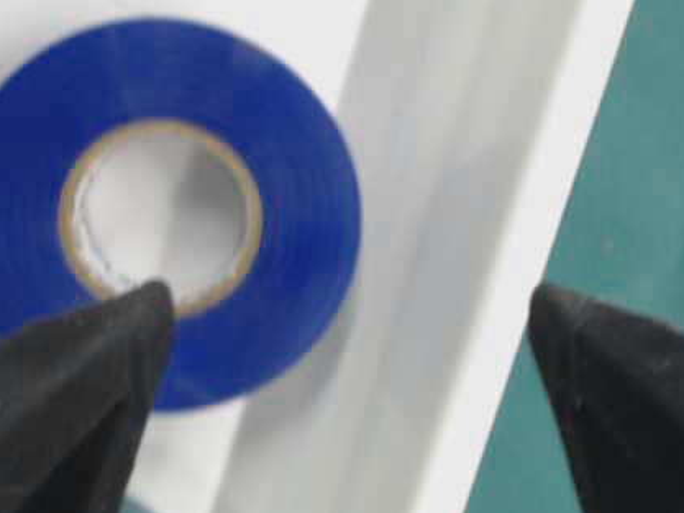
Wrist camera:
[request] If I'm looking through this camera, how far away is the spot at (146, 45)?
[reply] 19.2cm.
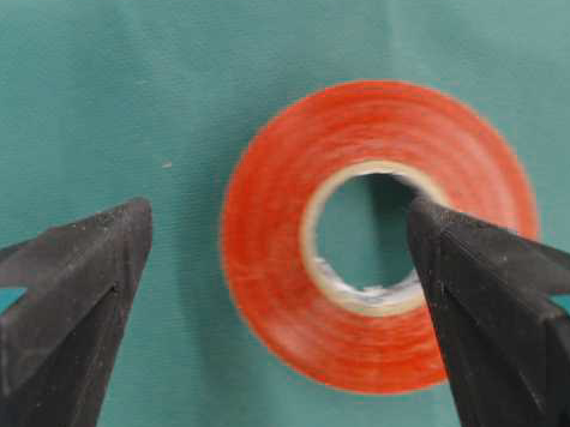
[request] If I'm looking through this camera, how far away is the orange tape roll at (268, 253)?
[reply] 18.9cm.
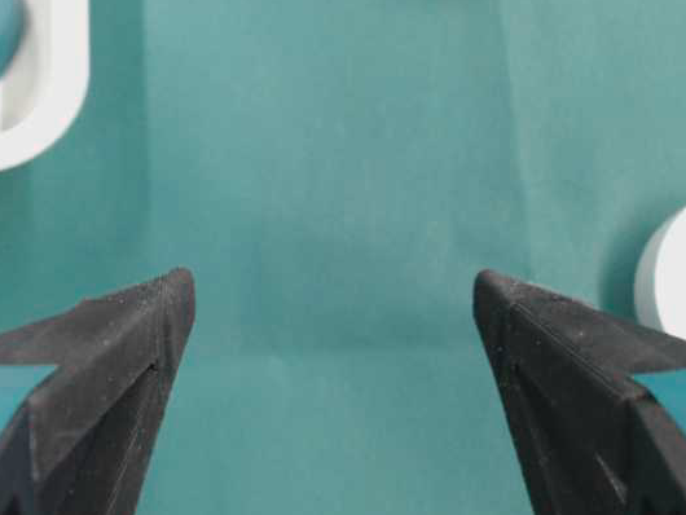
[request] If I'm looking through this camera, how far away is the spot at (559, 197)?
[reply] 30.4cm.
